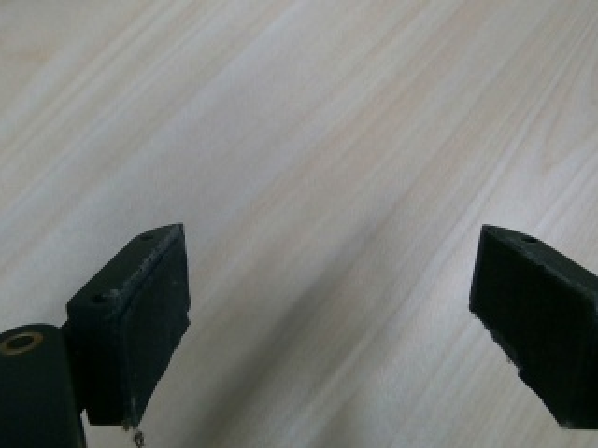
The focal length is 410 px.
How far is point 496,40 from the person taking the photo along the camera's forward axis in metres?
0.169

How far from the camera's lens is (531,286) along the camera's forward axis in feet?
0.258

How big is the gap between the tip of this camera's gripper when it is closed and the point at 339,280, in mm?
30

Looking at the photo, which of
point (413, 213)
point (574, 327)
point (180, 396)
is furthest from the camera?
point (413, 213)

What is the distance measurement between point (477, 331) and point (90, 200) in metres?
0.141

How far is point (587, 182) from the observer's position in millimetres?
160

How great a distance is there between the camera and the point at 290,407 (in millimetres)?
130

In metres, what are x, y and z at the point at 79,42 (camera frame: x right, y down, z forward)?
(-0.081, -0.067, 0.148)

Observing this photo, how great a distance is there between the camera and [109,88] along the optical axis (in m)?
0.145

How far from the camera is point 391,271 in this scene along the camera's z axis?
14.3cm

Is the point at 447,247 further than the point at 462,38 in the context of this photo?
No

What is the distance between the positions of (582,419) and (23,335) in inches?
3.72

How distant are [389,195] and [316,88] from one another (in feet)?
0.161

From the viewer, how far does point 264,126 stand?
0.149 m

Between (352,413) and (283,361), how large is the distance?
0.093 feet

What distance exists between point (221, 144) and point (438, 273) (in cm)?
9.0

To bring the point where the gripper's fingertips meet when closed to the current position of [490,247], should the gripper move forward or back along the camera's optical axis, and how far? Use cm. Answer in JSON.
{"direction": "back", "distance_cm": 2.3}

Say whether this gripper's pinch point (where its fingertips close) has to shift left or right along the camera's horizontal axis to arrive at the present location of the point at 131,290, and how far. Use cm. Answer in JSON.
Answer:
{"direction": "left", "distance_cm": 3.7}

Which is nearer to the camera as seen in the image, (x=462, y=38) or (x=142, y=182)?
(x=142, y=182)

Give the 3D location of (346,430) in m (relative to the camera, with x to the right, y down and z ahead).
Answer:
(0.015, 0.067, 0.131)

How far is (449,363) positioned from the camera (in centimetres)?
13.9

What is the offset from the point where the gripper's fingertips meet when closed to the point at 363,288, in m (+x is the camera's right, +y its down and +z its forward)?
(0.014, 0.015, 0.027)

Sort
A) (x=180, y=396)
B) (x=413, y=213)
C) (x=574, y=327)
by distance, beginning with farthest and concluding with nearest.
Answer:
(x=413, y=213)
(x=180, y=396)
(x=574, y=327)

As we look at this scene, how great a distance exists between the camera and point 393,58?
0.161 meters

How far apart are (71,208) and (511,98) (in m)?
0.171

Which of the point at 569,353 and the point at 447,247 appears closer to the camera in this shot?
the point at 569,353

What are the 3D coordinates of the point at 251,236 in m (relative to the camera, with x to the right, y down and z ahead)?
(-0.016, 0.004, 0.140)
